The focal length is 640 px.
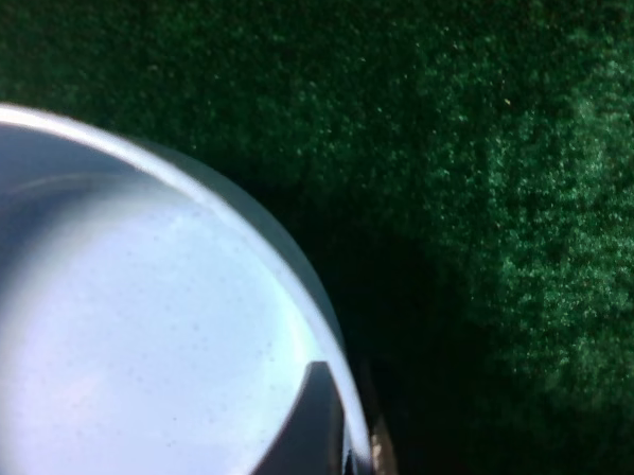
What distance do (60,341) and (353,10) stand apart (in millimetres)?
102

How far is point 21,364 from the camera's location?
0.152 m

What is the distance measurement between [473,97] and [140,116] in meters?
0.079

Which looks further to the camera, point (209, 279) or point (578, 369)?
point (578, 369)

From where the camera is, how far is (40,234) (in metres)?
0.148

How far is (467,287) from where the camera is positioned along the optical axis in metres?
0.161

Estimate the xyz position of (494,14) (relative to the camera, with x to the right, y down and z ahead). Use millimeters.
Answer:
(41, -52, 152)

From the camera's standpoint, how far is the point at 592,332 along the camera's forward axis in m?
0.164

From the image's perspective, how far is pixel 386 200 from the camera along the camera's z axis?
6.20 inches

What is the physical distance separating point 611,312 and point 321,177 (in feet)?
0.264

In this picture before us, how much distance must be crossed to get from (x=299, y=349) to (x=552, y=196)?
72 millimetres

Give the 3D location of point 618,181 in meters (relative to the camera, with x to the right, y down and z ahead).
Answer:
(0.074, -0.014, 0.158)

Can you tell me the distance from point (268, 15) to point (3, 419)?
0.112 meters

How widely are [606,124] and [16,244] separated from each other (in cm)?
14.1

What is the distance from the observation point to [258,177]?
156 mm

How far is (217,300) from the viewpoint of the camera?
0.476 feet

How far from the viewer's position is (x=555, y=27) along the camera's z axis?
6.00 inches

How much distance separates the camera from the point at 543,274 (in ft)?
0.528

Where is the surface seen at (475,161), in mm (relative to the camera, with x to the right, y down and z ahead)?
(38, -18, 157)
